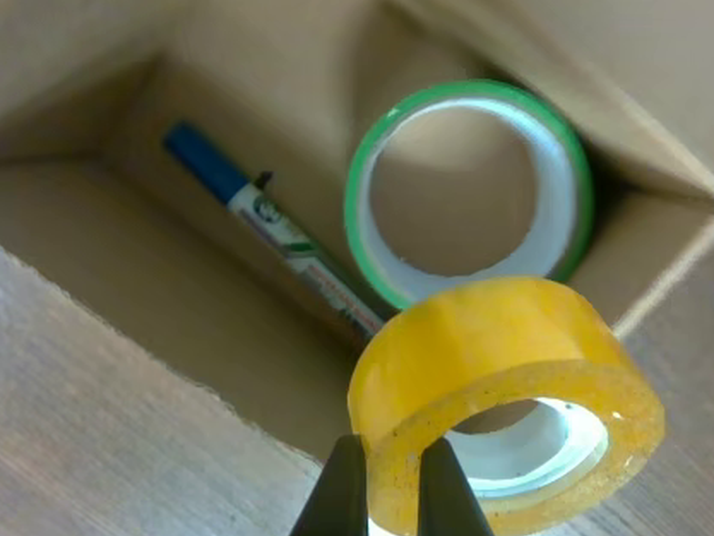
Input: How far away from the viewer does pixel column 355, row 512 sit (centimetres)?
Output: 6.9 cm
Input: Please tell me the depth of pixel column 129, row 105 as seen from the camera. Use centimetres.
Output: 25.1 cm
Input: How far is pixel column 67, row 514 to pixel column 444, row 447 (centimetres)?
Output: 29.6 cm
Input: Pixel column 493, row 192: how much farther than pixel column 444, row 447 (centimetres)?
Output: 15.9 cm
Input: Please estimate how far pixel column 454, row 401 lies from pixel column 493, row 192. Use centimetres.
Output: 17.5 cm
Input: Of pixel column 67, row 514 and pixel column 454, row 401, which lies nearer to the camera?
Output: pixel column 454, row 401
